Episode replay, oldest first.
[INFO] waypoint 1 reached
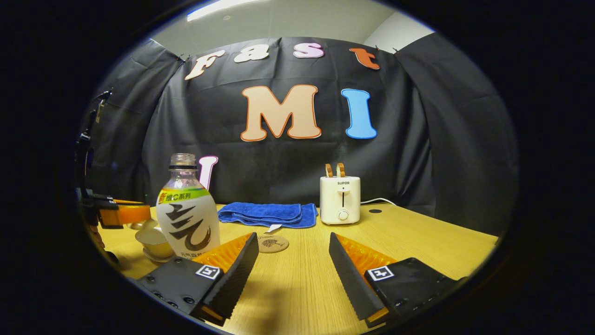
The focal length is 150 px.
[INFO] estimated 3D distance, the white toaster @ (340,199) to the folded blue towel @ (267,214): 256 millimetres
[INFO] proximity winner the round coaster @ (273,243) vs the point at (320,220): the round coaster @ (273,243)
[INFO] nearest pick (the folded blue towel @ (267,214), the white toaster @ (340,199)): the white toaster
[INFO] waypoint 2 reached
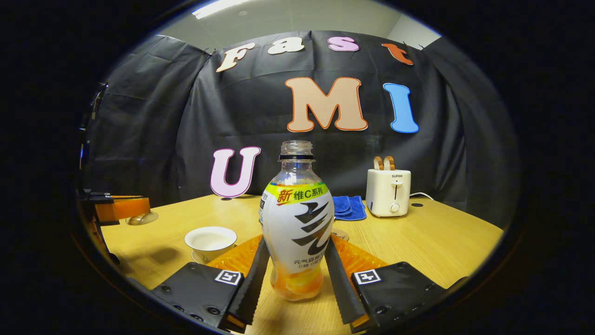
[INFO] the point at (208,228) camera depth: 226 millimetres
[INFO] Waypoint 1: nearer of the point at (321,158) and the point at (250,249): the point at (250,249)
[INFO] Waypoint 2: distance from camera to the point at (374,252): 236 millimetres
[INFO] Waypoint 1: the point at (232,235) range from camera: 358 millimetres
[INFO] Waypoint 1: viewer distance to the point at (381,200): 725 millimetres
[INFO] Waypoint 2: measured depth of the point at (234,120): 774 millimetres
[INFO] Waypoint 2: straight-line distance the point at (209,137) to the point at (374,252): 1021 millimetres
